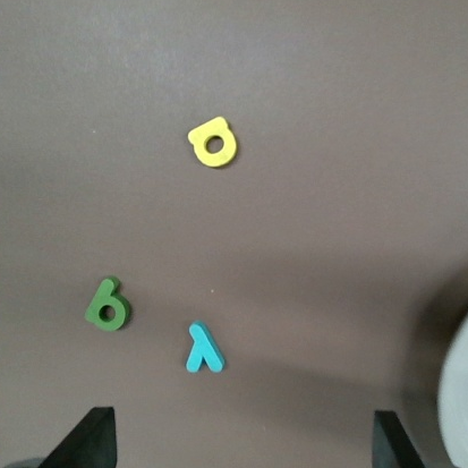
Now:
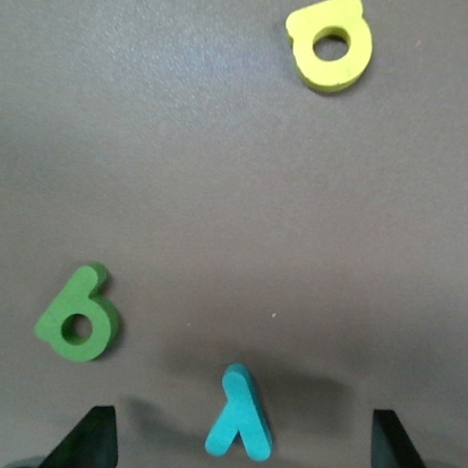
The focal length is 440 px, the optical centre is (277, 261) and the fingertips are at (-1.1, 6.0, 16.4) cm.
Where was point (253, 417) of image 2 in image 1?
[210, 348]
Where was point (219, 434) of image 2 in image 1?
[192, 360]
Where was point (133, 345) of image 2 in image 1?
[139, 318]
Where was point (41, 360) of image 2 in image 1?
[90, 333]
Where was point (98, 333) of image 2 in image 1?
[118, 314]
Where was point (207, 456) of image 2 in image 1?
[188, 372]
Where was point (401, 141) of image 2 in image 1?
[262, 189]
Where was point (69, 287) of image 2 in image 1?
[99, 291]
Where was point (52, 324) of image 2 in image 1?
[94, 312]
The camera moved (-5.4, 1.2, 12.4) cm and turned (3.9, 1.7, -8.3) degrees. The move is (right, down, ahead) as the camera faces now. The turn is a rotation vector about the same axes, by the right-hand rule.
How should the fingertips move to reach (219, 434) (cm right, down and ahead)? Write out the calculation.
In image 1: (192, 360)
Lens distortion: small
Corrected for the turn = (192, 360) rotated by (-3.9, -1.7, 8.3) degrees = (161, 378)
Shift in x = 161 − 219 = -58 px
Pixels from centre = 161 − 277 = -116 px
Depth = (focal length × move right − pixels from centre × move ahead) / shift = (440 × (-5.4) − (-116) × 12.4) / (-58) = (-2376 − (-1438.4)) / (-58) = -937.6 / (-58) = 16.2 cm
Right of the camera = (x − centre x) × depth / focal length = (219 − 277) × 16.2 / 440 = -2.1 cm
Down from the camera = (y − centre y) × depth / focal length = (434 − 261) × 16.2 / 440 = 6.4 cm
Offset = (right, down, depth) − fingertips = (-2.1, 6.4, 16.2) − (-1.1, 6.0, 16.4) = (-1.0, 0.4, -0.2) cm
Is that point where the fingertips would close? yes
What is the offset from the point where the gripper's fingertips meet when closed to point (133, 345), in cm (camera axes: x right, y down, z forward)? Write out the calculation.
In image 1: (139, 318)
Lens distortion: small, but the shift is too small to rely on once the turn is undone
Estimated depth ≈ 16.0 cm
Right of the camera = (x − centre x) × depth / focal length = (133 − 277) × 16.0 / 440 = -5.2 cm
Down from the camera = (y − centre y) × depth / focal length = (345 − 261) × 16.0 / 440 = 3.1 cm
Offset = (right, down, depth) − fingertips = (-5.2, 3.1, 16.0) − (-1.1, 6.0, 16.4) = (-4.1, -2.9, -0.4) cm
Is that point where the fingertips would close? no
